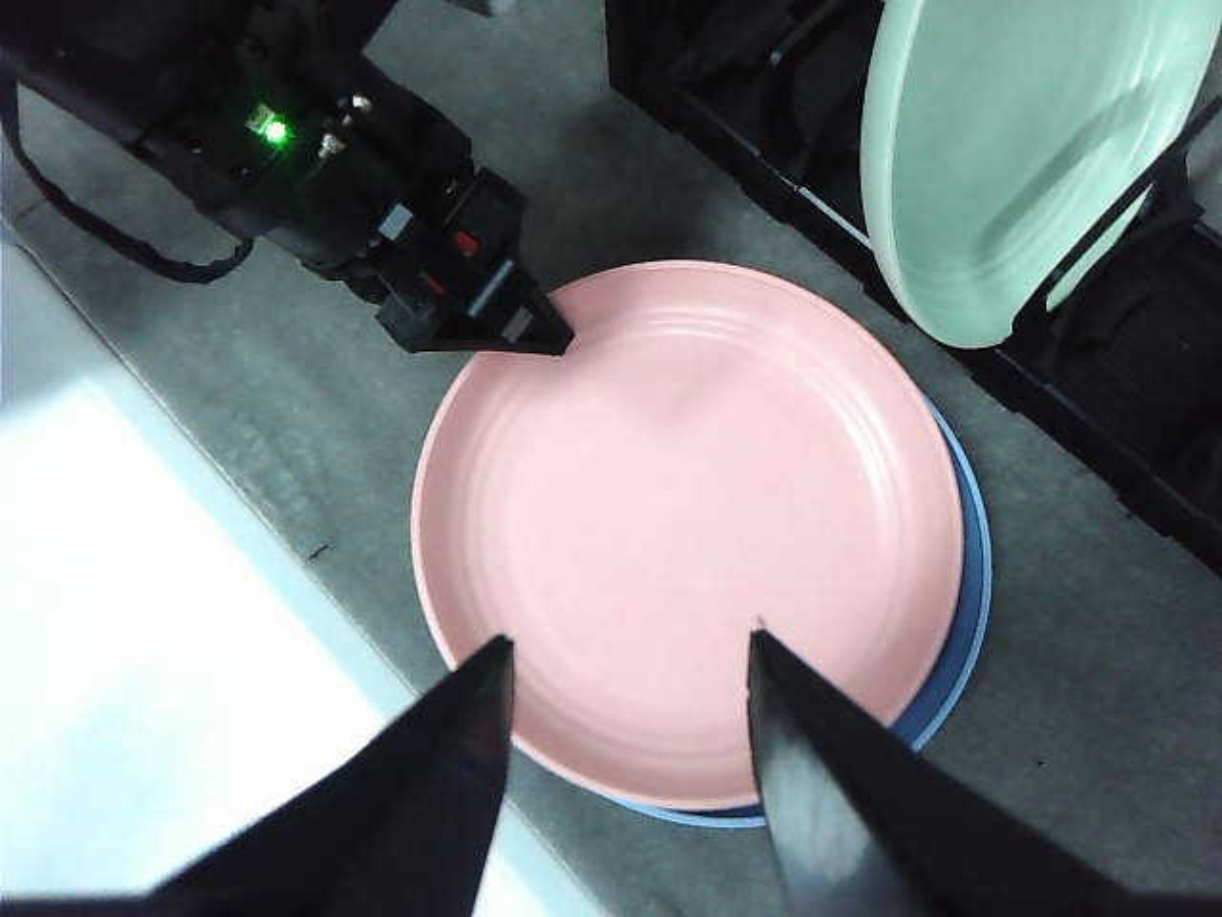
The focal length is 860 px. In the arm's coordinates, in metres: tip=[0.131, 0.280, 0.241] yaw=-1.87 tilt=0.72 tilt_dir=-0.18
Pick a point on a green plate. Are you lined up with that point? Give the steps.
Green plate: pixel (1022, 155)
Where the gripper would land if lowered vertically: (677, 724)
Offset right in the image ~ 0.139 m
Offset up in the image ~ 0.215 m
Image right, in the arm's axes = (cos(yaw), sin(yaw)) = (cos(-1.87), sin(-1.87)) = (-0.295, -0.956)
Image up, in the arm's axes = (-sin(yaw), cos(yaw)) = (0.956, -0.295)
Move = offset right * image right + offset up * image up = 0.139 * (-0.295, -0.956) + 0.215 * (0.956, -0.295) = (0.165, -0.196) m
Goal = tip + move = (0.131, 0.280) + (0.165, -0.196) = (0.296, 0.084) m
Distance to move = sqrt(0.165**2 + (-0.196)**2) = 0.256 m
Lined up (within 0.02 m)? 0.256 >= 0.02, so no
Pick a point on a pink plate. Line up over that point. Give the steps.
Pink plate: pixel (688, 526)
Where the gripper would land if lowered vertically: (677, 724)
Offset right in the image ~ 0.005 m
Offset up in the image ~ 0.075 m
Image right, in the arm's axes = (cos(yaw), sin(yaw)) = (cos(-1.87), sin(-1.87)) = (-0.295, -0.956)
Image up, in the arm's axes = (-sin(yaw), cos(yaw)) = (0.956, -0.295)
Move = offset right * image right + offset up * image up = 0.005 * (-0.295, -0.956) + 0.075 * (0.956, -0.295) = (0.070, -0.027) m
Goal = tip + move = (0.131, 0.280) + (0.070, -0.027) = (0.201, 0.253) m
Distance to move = sqrt(0.070**2 + (-0.027)**2) = 0.075 m
Lined up already (within 0.02 m)? 0.075 >= 0.02, so no
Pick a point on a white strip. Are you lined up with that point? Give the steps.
White strip: pixel (155, 633)
Where the gripper would land if lowered vertically: (677, 724)
Offset right in the image ~ -0.206 m
Offset up in the image ~ 0.033 m
Image right, in the arm's axes = (cos(yaw), sin(yaw)) = (cos(-1.87), sin(-1.87)) = (-0.295, -0.956)
Image up, in the arm's axes = (-sin(yaw), cos(yaw)) = (0.956, -0.295)
Move = offset right * image right + offset up * image up = -0.206 * (-0.295, -0.956) + 0.033 * (0.956, -0.295) = (0.092, 0.187) m
Goal = tip + move = (0.131, 0.280) + (0.092, 0.187) = (0.223, 0.467) m
Distance to move = sqrt(0.092**2 + 0.187**2) = 0.208 m
Lined up (within 0.02 m)? 0.208 >= 0.02, so no
